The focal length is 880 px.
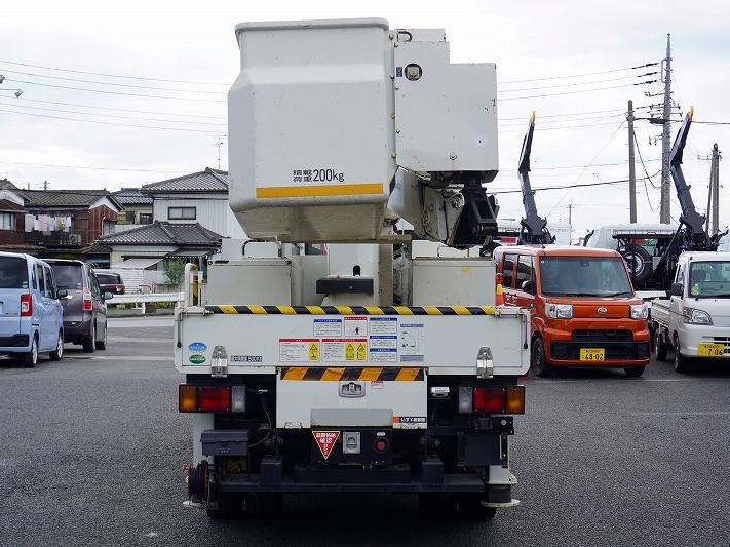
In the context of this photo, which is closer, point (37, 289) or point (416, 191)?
point (416, 191)

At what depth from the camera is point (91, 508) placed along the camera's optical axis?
21.1ft

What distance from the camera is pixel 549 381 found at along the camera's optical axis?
1443 cm

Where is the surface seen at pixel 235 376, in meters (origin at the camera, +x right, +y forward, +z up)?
(-0.80, 5.47, -0.63)

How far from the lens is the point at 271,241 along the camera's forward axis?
6756 millimetres

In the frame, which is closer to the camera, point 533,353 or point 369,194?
point 369,194

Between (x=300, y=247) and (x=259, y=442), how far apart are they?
84.0 inches

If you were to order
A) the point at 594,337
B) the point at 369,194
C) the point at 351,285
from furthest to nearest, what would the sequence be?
the point at 594,337, the point at 351,285, the point at 369,194

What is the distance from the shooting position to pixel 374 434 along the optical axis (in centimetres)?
527

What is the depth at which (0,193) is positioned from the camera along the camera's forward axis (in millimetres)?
55433

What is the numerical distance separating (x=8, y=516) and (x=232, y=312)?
2.35 meters

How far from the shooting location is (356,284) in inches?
251

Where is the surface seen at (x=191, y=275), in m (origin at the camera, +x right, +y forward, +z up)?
(-1.41, 7.19, -0.02)

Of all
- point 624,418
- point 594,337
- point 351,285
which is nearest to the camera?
point 351,285

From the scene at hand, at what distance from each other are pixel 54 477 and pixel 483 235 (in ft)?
13.4

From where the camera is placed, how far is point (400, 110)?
5.43m

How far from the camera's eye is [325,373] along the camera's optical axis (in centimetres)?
537

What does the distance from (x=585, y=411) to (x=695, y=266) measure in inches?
223

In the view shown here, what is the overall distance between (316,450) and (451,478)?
0.86 metres

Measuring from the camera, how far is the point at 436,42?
18.1ft

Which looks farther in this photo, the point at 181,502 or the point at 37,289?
the point at 37,289

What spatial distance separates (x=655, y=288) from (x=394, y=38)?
20.4 meters

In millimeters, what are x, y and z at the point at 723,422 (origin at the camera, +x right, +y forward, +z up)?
(4192, 10356, -1742)
